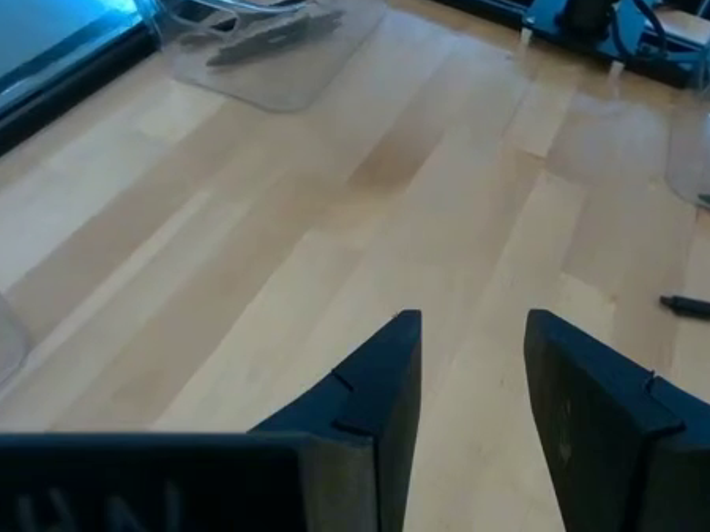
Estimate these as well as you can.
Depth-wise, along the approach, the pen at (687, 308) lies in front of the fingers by 25.2 cm.
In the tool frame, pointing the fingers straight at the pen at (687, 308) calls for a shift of 18.5 cm to the right and 11.6 cm down.
